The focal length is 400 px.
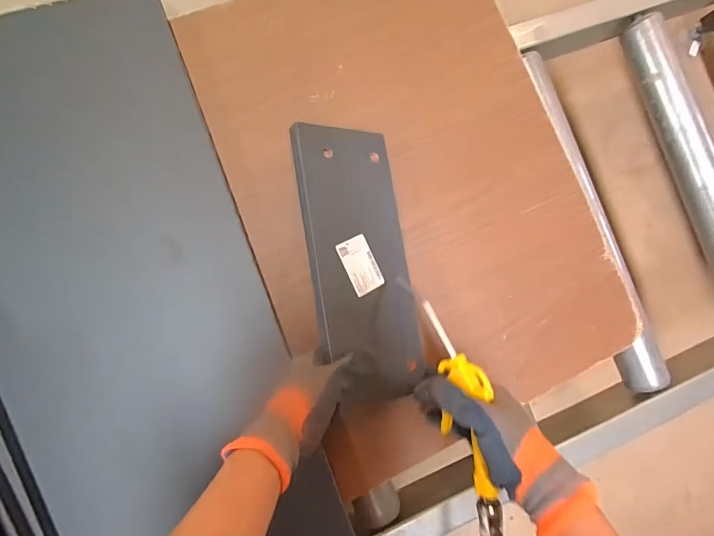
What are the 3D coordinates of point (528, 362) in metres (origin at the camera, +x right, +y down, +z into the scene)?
(0.220, 0.121, 0.517)

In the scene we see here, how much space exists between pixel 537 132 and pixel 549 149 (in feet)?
0.095

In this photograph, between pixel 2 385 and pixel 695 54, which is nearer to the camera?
pixel 2 385

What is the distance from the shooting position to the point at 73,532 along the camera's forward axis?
0.414 m

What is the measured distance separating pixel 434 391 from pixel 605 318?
30.5cm

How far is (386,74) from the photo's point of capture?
514 millimetres

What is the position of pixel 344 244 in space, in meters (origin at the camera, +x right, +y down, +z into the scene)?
(-0.014, -0.025, 0.433)

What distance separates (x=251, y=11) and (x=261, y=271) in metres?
0.321

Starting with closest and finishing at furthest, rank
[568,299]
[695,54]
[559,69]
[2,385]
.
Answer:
1. [2,385]
2. [568,299]
3. [559,69]
4. [695,54]

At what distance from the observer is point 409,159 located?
51.9cm

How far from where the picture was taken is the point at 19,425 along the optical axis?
0.424 metres

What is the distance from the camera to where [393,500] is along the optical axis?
1.658 feet

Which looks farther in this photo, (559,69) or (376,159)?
(559,69)

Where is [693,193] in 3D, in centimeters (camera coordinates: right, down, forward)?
(51.4, -11.4, 61.6)

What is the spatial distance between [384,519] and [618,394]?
1.301 feet

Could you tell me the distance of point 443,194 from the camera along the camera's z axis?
1.719 ft

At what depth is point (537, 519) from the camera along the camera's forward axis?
32.6cm

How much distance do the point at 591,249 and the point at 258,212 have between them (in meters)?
0.436

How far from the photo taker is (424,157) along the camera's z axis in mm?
518

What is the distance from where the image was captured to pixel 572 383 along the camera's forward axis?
862 millimetres

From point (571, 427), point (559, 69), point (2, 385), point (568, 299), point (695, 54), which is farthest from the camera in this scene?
point (695, 54)

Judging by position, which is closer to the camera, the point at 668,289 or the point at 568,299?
the point at 568,299

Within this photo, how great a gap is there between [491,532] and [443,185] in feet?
1.255
